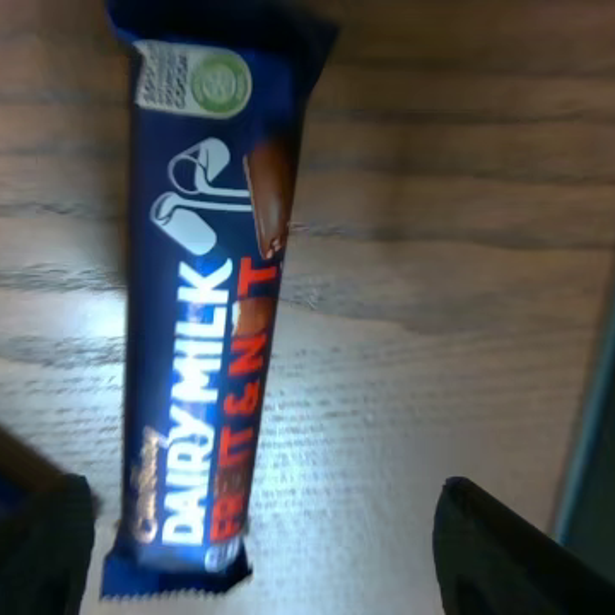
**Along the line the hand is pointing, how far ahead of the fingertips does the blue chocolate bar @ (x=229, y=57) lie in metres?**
0.028 m

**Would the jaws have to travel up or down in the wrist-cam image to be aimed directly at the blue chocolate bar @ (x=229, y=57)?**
Up

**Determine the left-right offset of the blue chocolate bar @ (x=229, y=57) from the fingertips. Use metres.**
0.004 m to the left

